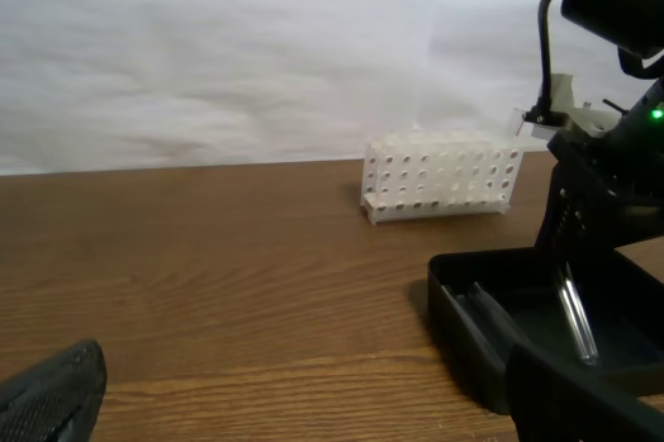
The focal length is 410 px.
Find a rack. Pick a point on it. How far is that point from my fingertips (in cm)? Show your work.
Where the fingertips would meet: at (303, 366), depth ≈ 9.7 cm
Rack: at (444, 176), depth ≈ 47.7 cm
Forward = object depth - fingertip depth = 47.7 - 9.7 = 38.0 cm
Right of the fingertips ≈ 16.4 cm
Down from the fingertips ≈ -8.1 cm
Total distance = √(forward² + right² + down²) = √(38.0² + 16.4² + (-8.1)²) = 42.2 cm
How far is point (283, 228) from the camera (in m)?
0.469
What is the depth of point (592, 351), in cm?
31.1
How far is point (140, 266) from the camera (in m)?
0.402
